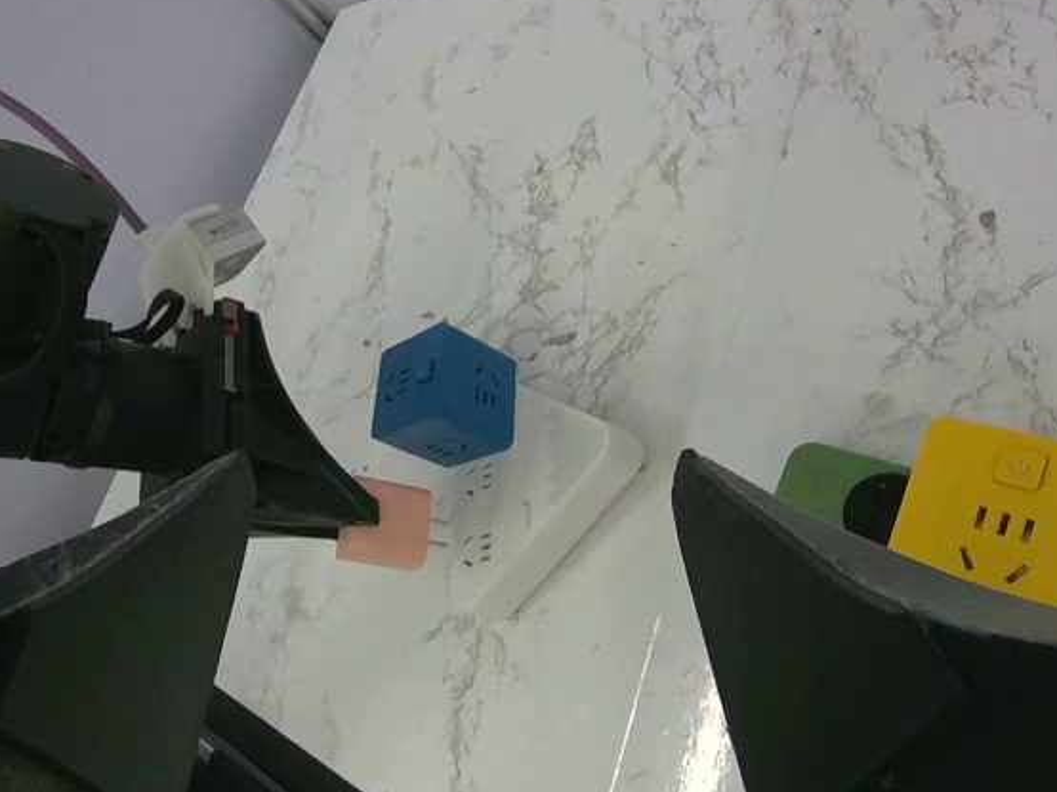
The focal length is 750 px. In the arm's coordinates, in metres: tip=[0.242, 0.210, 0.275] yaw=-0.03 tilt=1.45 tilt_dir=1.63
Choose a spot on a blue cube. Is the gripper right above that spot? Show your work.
Blue cube: pixel (445, 388)
Where the gripper would land: (802, 668)
Offset right in the picture ~ -0.129 m
Offset up in the picture ~ 0.143 m
Picture right, in the arm's axes = (cos(yaw), sin(yaw)) = (cos(-0.03), sin(-0.03)) = (1.000, -0.030)
Picture up, in the arm's axes = (-sin(yaw), cos(yaw)) = (0.030, 1.000)
Move = offset right * picture right + offset up * picture up = -0.129 * (1.000, -0.030) + 0.143 * (0.030, 1.000) = (-0.125, 0.147) m
Goal = tip + move = (0.242, 0.210) + (-0.125, 0.147) = (0.117, 0.357) m
Length of the move = sqrt((-0.125)**2 + 0.147**2) = 0.193 m
Lined up (within 0.02 m)? 0.193 >= 0.02, so no
